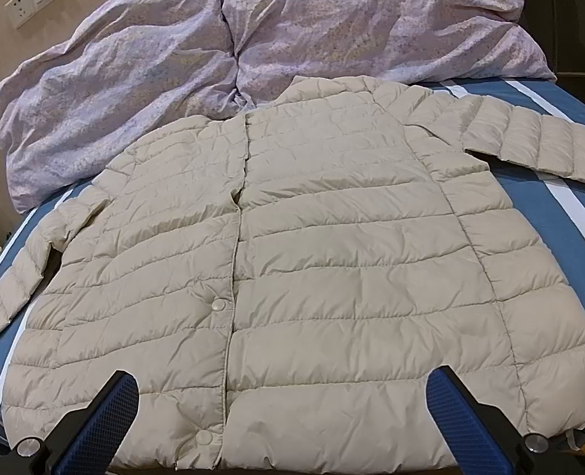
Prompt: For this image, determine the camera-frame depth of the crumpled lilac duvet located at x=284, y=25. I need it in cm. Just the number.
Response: 51.7

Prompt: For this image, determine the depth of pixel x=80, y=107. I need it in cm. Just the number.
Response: 59.5

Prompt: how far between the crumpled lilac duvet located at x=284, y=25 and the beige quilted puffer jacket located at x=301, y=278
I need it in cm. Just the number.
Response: 47.5

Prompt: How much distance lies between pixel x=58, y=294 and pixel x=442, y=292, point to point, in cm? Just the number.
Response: 39.7

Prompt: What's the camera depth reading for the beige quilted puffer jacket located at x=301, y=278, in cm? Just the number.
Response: 25.8

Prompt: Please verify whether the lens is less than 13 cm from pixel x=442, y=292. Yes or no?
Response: No

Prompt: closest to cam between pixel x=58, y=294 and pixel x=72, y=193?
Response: pixel x=58, y=294

